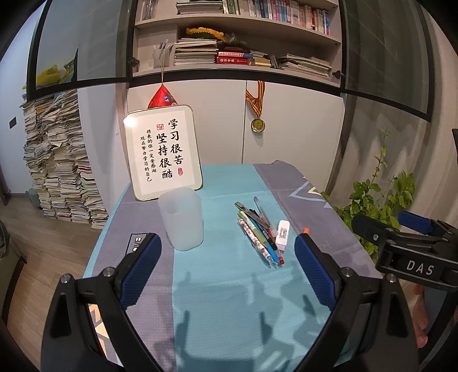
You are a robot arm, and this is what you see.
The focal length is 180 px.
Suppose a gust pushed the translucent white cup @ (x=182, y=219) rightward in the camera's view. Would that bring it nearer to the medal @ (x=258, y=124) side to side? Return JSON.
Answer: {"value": "yes"}
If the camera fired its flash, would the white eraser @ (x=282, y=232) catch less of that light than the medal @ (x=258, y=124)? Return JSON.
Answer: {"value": "no"}
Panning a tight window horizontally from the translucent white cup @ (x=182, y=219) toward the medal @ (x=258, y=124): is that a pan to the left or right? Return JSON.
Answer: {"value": "right"}
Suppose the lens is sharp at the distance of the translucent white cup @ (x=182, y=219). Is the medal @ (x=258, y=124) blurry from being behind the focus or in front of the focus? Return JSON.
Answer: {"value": "behind the focus"}
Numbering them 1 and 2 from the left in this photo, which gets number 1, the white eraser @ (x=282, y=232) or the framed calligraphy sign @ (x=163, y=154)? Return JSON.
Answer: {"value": "the framed calligraphy sign"}
